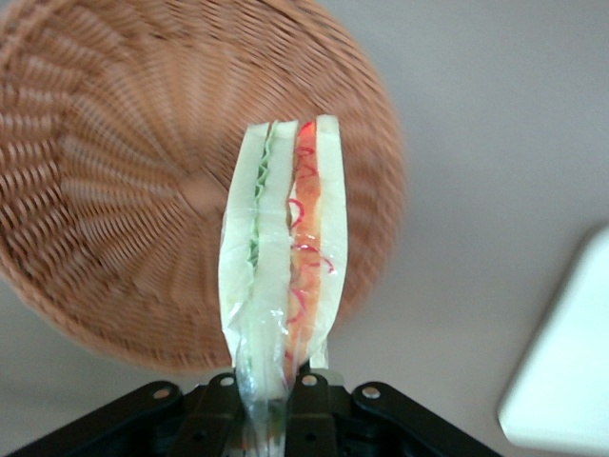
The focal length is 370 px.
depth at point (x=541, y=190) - 33.1 cm.
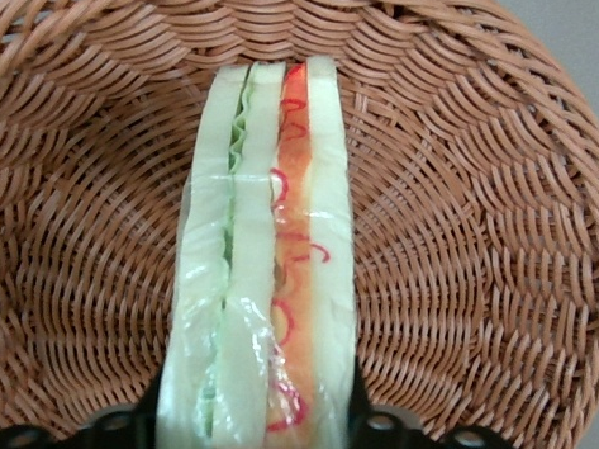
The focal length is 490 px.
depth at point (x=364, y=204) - 22.1 cm.
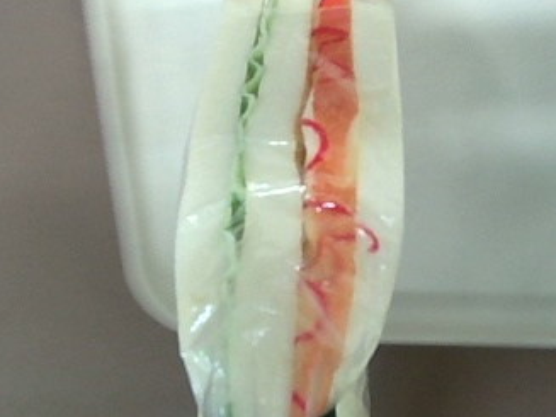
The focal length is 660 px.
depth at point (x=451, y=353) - 29.2 cm.
